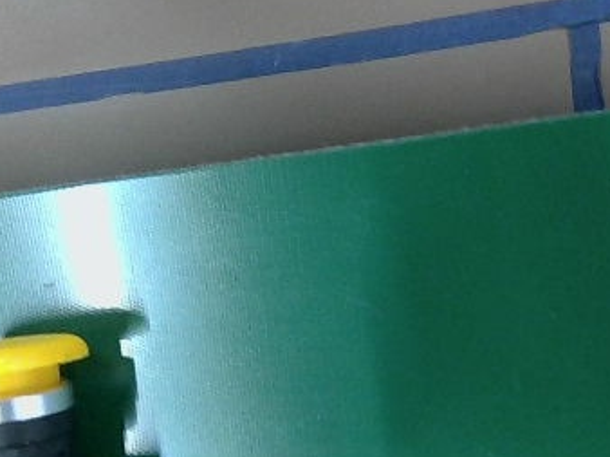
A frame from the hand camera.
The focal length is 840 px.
distance from the spot at (473,223) to the spot at (76,100) (inches) = 6.5
viewer distance to the spot at (76,100) (inches) = 12.1
sensor-to-spot at (161,223) distance (inches) = 8.7
3D distance between the spot at (33,447) and the spot at (62,65) (inches) = 5.9
the spot at (62,65) compared to the spot at (473,223), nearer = spot at (473,223)
the spot at (551,93) depth (from camera) (inches) = 10.8
the spot at (33,447) depth value (inches) = 8.3
the spot at (526,221) camera distance (inches) = 8.1
